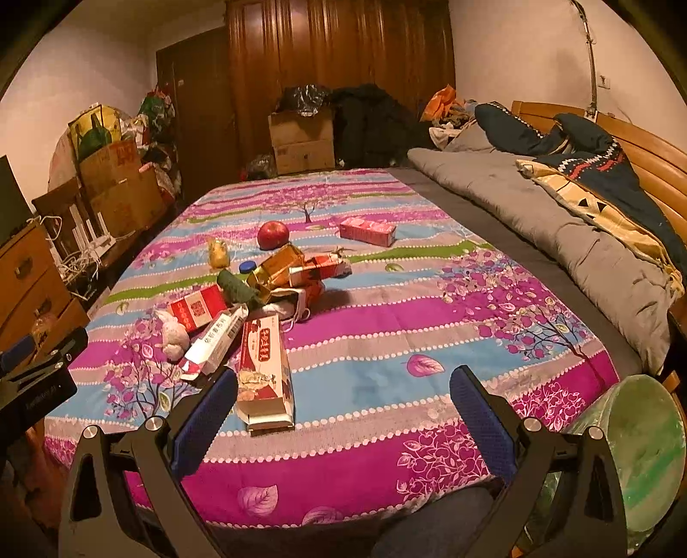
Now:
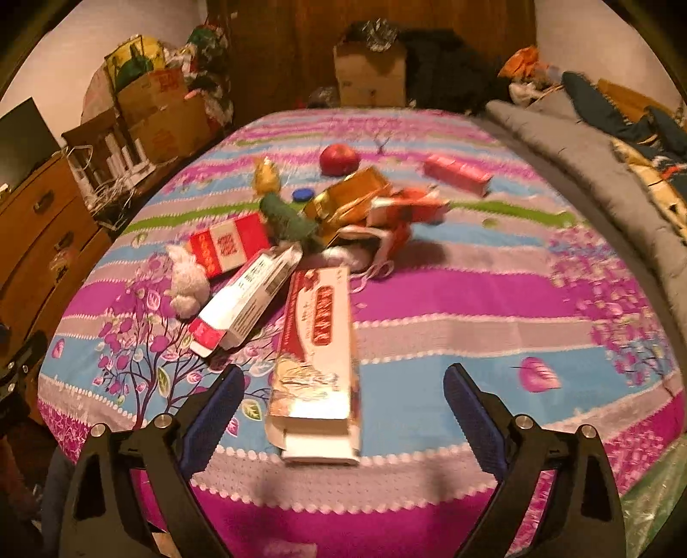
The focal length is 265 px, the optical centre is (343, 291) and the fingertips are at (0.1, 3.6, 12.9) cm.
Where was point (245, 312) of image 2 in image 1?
[216, 350]
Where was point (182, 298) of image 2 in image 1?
[171, 346]
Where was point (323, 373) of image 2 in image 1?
[266, 375]
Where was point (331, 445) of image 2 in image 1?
[275, 416]
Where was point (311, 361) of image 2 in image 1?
[259, 370]
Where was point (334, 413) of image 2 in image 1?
[274, 395]
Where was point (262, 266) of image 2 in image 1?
[223, 321]
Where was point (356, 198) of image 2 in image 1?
[281, 268]
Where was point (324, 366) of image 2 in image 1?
[266, 371]
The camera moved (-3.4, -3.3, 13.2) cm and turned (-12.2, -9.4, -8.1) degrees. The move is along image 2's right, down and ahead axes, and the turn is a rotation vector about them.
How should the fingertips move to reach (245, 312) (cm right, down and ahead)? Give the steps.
In image 1: (216, 350)
Lens distortion: too large to triangulate
Estimated depth ≈ 21.7 cm
Right of the camera ≈ -8.5 cm
Down from the camera ≈ 1.8 cm
Offset = (right, down, depth) - fingertips = (-8.5, 1.8, 21.7) - (0.1, 3.6, 12.9) = (-8.6, -1.8, 8.8) cm
Would closing now pinch that exact spot? no
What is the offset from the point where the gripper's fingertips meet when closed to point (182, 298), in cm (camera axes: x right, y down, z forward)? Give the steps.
In image 1: (171, 346)
Lens distortion: too large to triangulate
Estimated depth ≈ 23.4 cm
Right of the camera ≈ -16.5 cm
Down from the camera ≈ 0.7 cm
Offset = (right, down, depth) - fingertips = (-16.5, 0.7, 23.4) - (0.1, 3.6, 12.9) = (-16.6, -2.9, 10.5) cm
Would closing now pinch that exact spot? no
